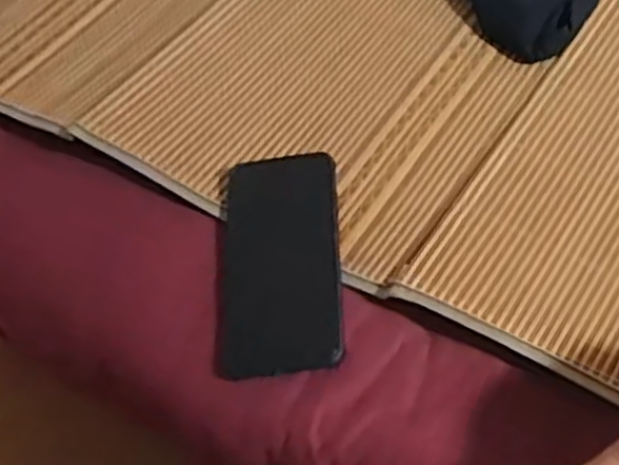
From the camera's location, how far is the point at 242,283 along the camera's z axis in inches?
22.35

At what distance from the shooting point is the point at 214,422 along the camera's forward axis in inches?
22.50

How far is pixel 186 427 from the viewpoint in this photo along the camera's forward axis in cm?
58.6

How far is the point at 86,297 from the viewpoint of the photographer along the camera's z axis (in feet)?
2.105

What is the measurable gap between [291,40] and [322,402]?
328 millimetres

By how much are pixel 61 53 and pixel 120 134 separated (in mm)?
122

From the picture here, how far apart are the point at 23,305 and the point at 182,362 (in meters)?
0.160

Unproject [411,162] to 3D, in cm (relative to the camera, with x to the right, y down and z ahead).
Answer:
(8.0, -5.3, 60.2)

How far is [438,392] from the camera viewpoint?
510 mm

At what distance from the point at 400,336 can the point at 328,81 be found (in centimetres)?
24.7

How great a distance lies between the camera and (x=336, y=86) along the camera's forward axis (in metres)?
0.669

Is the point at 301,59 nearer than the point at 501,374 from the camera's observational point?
No

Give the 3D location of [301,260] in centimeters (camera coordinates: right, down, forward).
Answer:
(-0.2, 2.0, 55.9)

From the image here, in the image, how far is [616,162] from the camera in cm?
57.1

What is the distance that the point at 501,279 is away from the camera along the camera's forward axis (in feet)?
1.745

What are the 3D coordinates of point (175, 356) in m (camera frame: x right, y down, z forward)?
(-0.089, 0.088, 0.592)

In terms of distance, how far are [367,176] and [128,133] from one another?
19.2 cm

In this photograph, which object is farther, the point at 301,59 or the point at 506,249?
the point at 301,59

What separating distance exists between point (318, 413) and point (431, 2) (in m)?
0.375

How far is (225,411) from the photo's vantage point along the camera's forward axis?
1.851 ft
